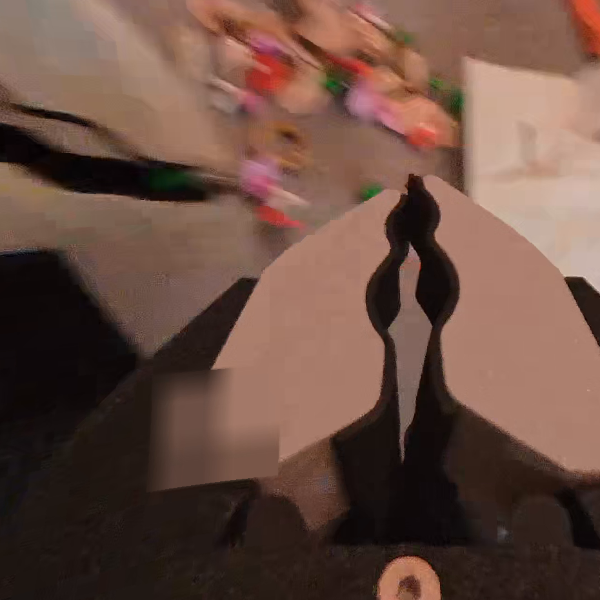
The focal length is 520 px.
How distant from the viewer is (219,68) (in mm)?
198

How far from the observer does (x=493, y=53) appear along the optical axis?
0.228m

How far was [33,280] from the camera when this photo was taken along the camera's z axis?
0.244m

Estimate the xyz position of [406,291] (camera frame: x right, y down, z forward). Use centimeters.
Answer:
(4.2, -0.5, 19.6)

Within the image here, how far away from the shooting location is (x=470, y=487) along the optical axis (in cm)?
7.3

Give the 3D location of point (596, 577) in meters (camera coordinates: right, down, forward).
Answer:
(0.029, 0.027, 0.049)

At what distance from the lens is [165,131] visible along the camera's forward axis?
4.46 inches

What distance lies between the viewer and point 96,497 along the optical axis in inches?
2.78

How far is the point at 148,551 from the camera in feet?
0.212

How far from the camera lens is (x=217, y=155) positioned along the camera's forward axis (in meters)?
0.125

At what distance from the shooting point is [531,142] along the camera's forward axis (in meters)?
0.196

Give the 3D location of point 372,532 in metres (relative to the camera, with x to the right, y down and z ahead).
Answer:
(0.026, 0.074, 0.180)

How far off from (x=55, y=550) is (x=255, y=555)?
23 millimetres
